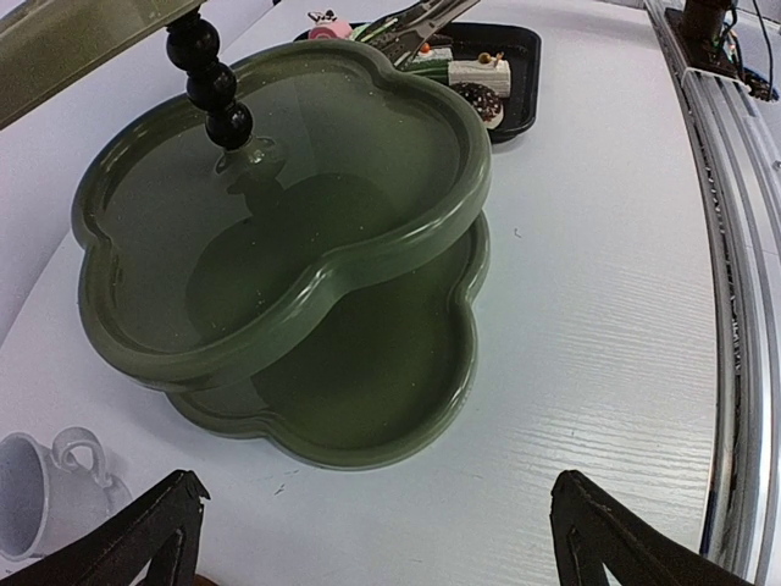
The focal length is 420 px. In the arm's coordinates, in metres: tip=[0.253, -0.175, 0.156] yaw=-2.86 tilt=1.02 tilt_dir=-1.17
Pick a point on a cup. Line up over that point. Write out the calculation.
Cup: pixel (55, 499)
Spot straight below the gripper: (430, 512)
Gap right in the picture ≈ -0.210 m
Gap up in the picture ≈ -0.020 m (as if seen from straight overhead; perspective puts the point's pixel above the landing spot)
Picture right, in the arm's axes = (cos(yaw), sin(yaw)) = (cos(-2.86), sin(-2.86)) = (-0.961, -0.278)
Picture up, in the arm's axes = (-sin(yaw), cos(yaw)) = (0.278, -0.961)
Move = gap right × picture right + gap up × picture up = -0.210 × (-0.961, -0.278) + (-0.020) × (0.278, -0.961) = (0.196, 0.078) m
New position = tip + move = (0.253, -0.175) + (0.196, 0.078) = (0.449, -0.097) m
Distance to move = √(0.196² + 0.078²) = 0.211 m
Lined up already (within 0.02 m)? 0.211 ≥ 0.02, so no
